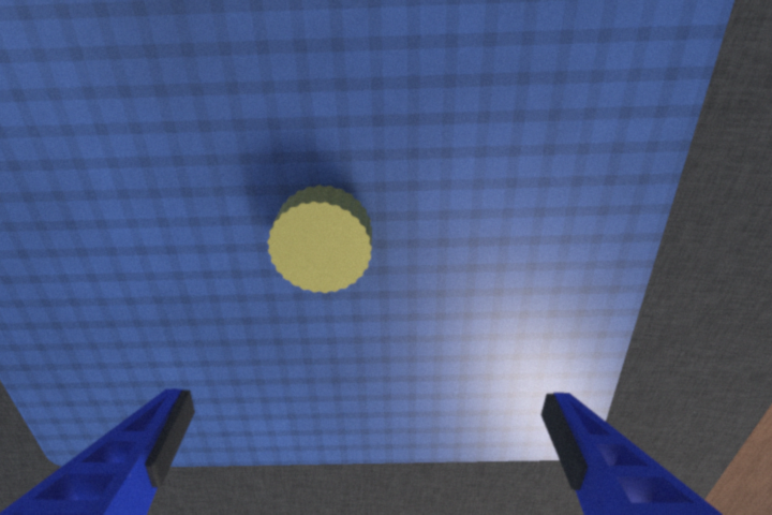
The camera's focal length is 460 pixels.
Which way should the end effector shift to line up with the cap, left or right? I'm going with left.
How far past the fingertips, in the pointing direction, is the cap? That'd be 11.9 centimeters.
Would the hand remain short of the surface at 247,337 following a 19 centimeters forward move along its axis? no
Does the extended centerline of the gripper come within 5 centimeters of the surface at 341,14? no
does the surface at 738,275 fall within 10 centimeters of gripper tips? no
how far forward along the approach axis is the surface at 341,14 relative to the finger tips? That'd be 13.8 centimeters.
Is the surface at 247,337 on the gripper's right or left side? From what I can see, left.
